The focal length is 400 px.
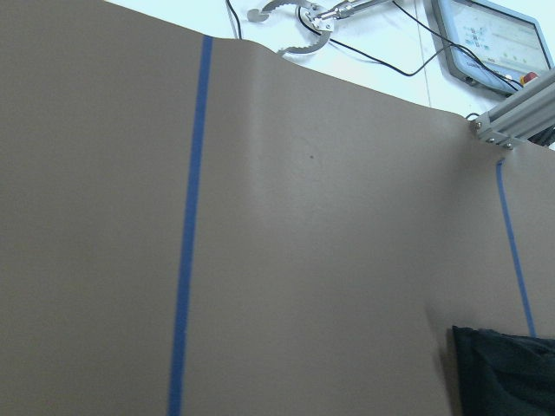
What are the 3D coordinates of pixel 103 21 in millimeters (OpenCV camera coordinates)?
(-167, -182, 386)

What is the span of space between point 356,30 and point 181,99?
17.10 inches

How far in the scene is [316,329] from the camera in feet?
1.183

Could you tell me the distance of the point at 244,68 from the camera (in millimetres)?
432

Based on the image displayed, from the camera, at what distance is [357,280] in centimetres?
39.6

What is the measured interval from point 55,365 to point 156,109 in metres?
0.228

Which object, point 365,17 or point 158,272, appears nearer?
point 158,272

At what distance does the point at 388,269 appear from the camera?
415mm

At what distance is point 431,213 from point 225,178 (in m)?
0.244

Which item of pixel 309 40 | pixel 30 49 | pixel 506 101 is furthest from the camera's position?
pixel 309 40

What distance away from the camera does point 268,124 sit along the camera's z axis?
420 millimetres

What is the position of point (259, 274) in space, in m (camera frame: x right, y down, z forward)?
(-0.016, 0.057, 0.358)

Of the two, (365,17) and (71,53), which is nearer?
(71,53)

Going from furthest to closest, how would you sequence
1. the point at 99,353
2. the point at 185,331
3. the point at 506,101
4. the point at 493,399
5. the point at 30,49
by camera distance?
the point at 506,101, the point at 493,399, the point at 30,49, the point at 185,331, the point at 99,353

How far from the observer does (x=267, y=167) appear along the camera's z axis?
400 millimetres

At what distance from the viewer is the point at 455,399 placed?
1.286ft

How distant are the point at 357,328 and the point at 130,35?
35.6 centimetres

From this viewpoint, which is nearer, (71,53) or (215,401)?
(215,401)

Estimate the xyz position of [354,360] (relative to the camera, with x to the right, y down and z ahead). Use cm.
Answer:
(6.9, 13.5, 36.5)

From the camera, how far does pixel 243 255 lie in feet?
1.176

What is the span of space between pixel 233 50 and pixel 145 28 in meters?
0.091

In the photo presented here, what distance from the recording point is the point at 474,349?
391 mm
